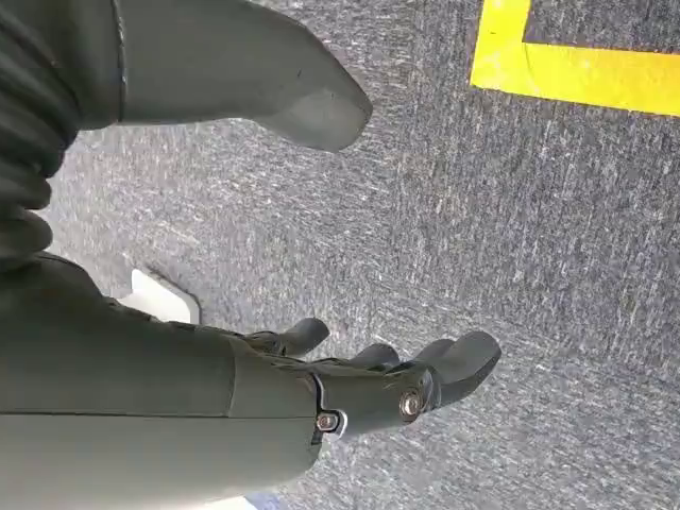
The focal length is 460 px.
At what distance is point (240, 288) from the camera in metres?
1.08

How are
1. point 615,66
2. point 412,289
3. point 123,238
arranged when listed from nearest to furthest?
point 615,66 < point 412,289 < point 123,238

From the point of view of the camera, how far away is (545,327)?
2.128ft

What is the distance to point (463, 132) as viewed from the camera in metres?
0.65

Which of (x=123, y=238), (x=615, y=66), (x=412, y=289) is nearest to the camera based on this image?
(x=615, y=66)

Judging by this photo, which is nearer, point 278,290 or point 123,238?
point 278,290

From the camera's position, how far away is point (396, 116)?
0.71 meters

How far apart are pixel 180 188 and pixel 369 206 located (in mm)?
554

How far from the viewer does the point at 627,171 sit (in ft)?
1.75

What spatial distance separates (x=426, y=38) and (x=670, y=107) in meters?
0.33

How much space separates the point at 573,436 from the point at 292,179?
2.128 ft

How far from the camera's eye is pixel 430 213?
0.72 meters

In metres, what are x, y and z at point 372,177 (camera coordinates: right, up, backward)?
(0.056, 0.129, -0.772)

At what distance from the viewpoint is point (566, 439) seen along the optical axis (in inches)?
26.50

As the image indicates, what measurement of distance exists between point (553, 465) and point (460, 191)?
0.46 m

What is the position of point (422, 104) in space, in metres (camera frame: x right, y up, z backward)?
(0.124, 0.226, -0.683)

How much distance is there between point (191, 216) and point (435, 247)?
65.1 cm

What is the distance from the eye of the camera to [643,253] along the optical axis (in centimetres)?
54.3

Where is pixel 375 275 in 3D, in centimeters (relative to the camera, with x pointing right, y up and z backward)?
(6.5, -3.7, -82.3)

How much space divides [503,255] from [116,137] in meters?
1.06

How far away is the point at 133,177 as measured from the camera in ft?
4.11

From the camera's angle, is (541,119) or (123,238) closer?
(541,119)

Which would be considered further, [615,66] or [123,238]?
[123,238]
